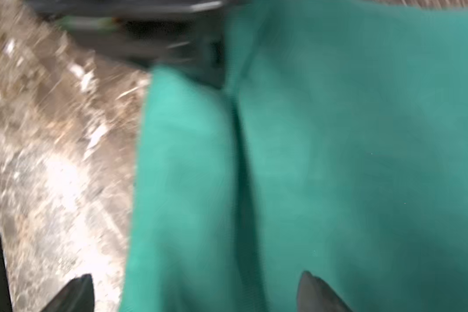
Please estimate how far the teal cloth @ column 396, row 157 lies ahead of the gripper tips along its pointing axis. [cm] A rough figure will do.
10 centimeters from the fingertips.
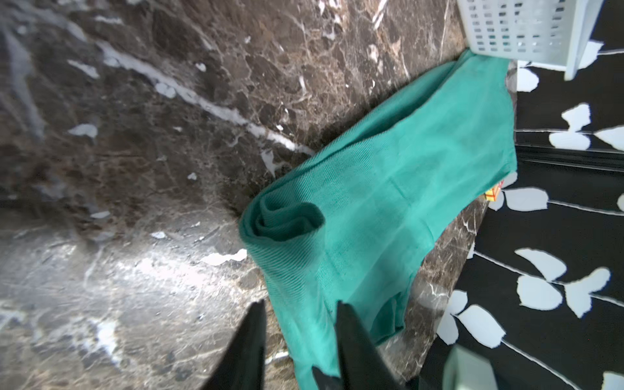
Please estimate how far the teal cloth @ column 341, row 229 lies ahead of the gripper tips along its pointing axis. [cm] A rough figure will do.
9 centimeters from the fingertips.
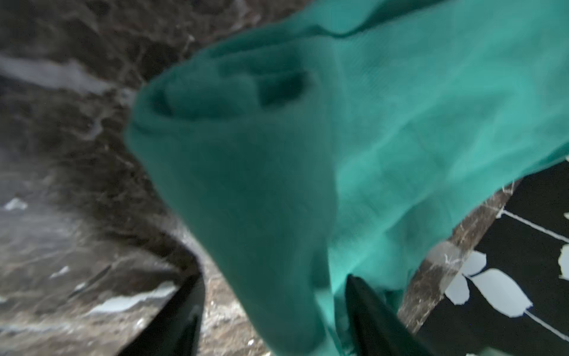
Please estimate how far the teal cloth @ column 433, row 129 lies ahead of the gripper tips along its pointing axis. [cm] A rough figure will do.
5 centimeters from the fingertips.
